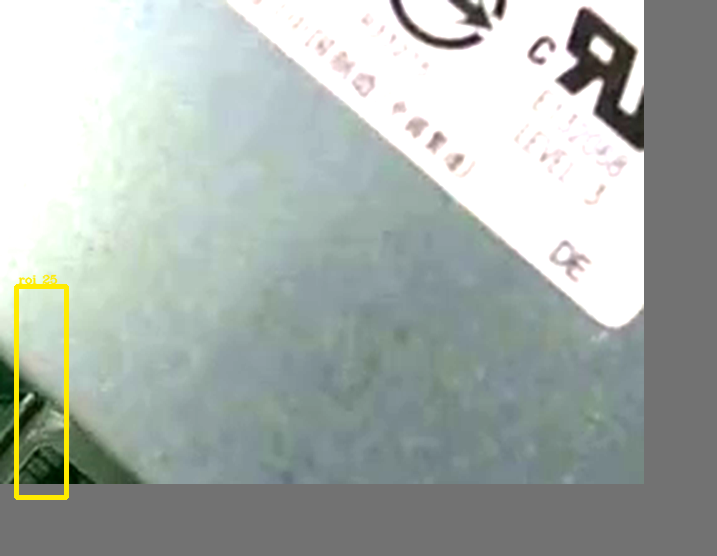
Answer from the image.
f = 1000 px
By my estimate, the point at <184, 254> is 4.5 centimetres from the camera.
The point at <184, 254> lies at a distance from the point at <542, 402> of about 1.8 centimetres.
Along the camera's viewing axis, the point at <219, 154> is 4.6 centimetres out.
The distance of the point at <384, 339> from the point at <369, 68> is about 1.3 centimetres.
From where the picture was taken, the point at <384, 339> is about 4.6 centimetres away.
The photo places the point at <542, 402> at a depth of 4.6 centimetres.
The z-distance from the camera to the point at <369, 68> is 4.8 centimetres.
